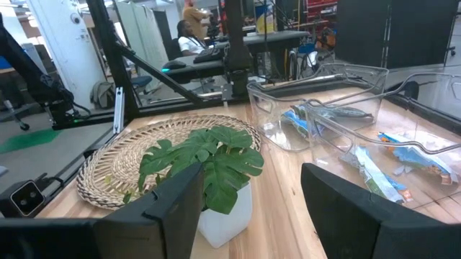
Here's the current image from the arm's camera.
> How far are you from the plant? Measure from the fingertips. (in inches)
~4.8 inches
